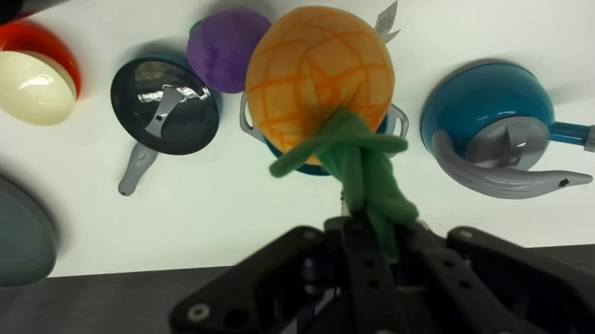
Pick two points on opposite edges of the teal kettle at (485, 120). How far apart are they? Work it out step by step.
Physical span ≈ 14.4 cm
Edges: (441, 83), (565, 187)
Apparent span = sqrt((565 - 441)^2 + (187 - 83)^2) = 162 px
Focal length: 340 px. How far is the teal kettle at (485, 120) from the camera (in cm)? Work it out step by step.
Depth = focal length * physical span / apparent span = 340 * 14.4 / 162 = 30.2 cm
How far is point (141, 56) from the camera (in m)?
0.328
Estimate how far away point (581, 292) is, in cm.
9.2
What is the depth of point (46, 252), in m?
0.501
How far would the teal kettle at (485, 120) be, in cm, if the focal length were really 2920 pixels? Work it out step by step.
Depth = focal length * physical span / apparent span = 2920 * 14.4 / 162 = 259.6 cm
